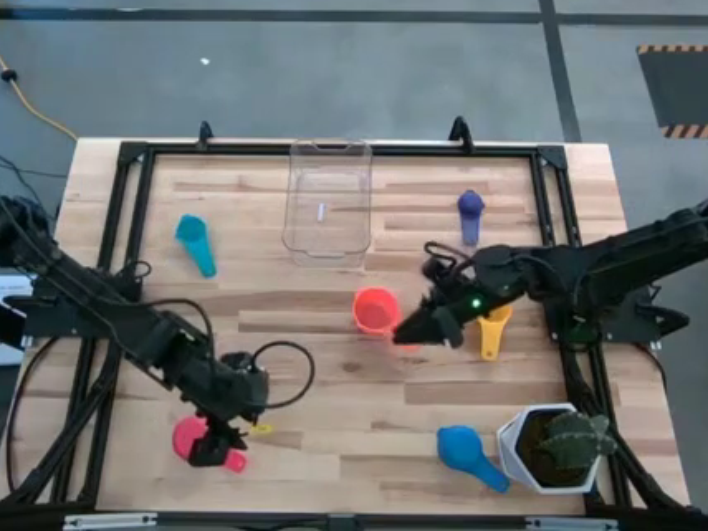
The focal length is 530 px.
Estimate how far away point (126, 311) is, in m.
0.659
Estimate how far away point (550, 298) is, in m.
0.745
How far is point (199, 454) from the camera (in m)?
0.711
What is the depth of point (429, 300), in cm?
84.3
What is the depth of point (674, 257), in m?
0.783
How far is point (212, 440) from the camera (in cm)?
72.0
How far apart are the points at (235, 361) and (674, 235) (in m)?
0.644
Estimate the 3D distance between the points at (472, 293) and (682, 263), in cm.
31.2
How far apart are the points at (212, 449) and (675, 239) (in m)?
0.675
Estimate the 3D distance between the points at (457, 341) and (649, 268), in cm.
35.0
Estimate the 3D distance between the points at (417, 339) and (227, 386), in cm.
29.0
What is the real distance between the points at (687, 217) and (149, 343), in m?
0.711
